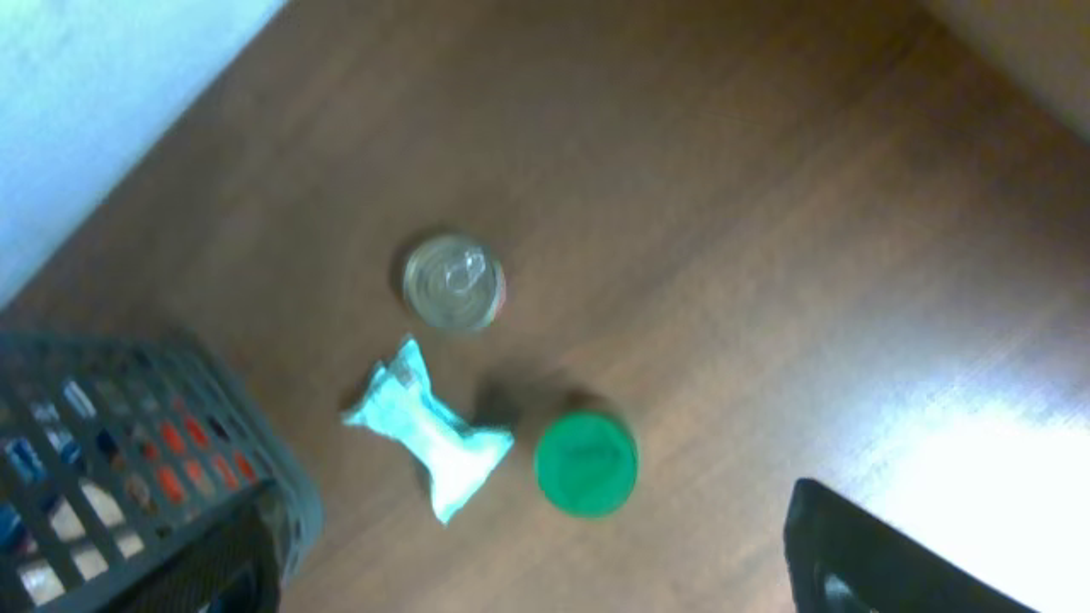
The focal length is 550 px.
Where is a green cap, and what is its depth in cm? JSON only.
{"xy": [585, 457], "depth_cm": 35.0}
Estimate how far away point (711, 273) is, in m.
0.422
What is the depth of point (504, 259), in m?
0.453
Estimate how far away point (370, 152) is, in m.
0.481
